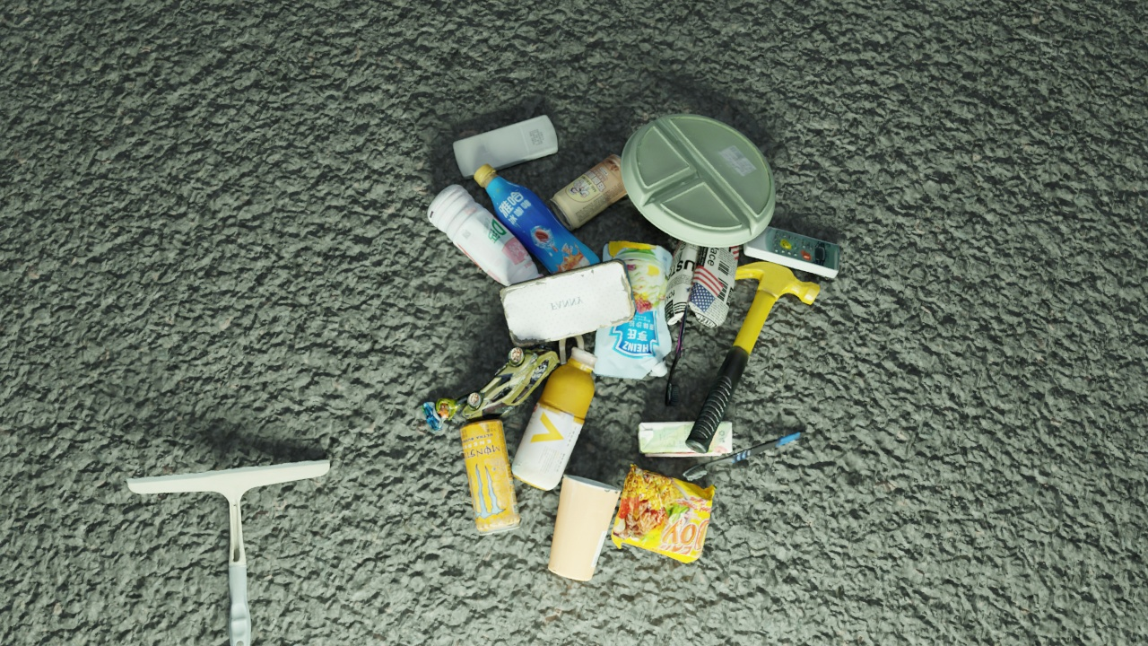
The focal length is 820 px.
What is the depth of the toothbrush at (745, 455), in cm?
110.5
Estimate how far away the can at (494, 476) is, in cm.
109.3
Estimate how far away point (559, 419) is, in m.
1.061
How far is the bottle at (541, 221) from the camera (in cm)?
115.6
